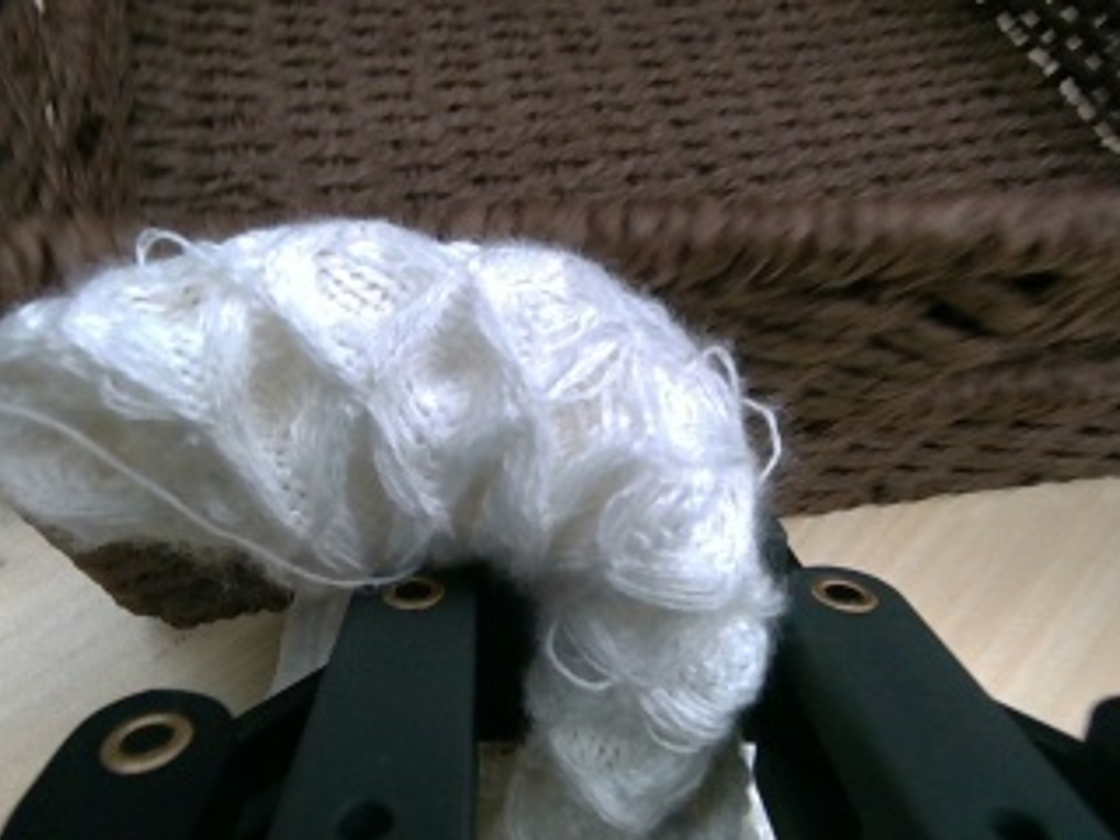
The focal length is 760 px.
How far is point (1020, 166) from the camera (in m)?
0.30
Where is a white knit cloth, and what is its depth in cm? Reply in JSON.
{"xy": [362, 400], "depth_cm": 6.3}
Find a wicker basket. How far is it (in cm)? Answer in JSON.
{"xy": [894, 148], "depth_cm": 28.9}
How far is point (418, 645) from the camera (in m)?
0.07
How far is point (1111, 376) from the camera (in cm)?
15.7
